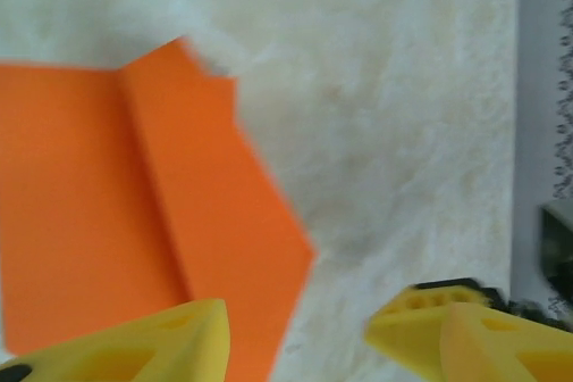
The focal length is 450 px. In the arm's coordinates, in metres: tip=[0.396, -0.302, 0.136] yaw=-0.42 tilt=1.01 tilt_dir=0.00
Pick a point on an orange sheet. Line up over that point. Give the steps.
Orange sheet: at (138, 205)
Going straight down, the gripper lands at: (74, 234)
Gap right in the picture ≈ 0.024 m
Gap up in the picture ≈ 0.007 m
Picture right, in the arm's axes = (cos(yaw), sin(yaw)) = (cos(-0.42), sin(-0.42)) = (0.913, -0.408)
Picture up, in the arm's axes = (-sin(yaw), cos(yaw)) = (0.408, 0.913)
Move = gap right * picture right + gap up * picture up = 0.024 * (0.913, -0.408) + 0.007 * (0.408, 0.913) = (0.025, -0.003) m
Target = tip + move = (0.396, -0.302) + (0.025, -0.003) = (0.421, -0.305) m
Length of the move = sqrt(0.025^2 + (-0.003)^2) = 0.025 m
Lined up before moving (within 0.02 m)? 0.025 >= 0.02, so no
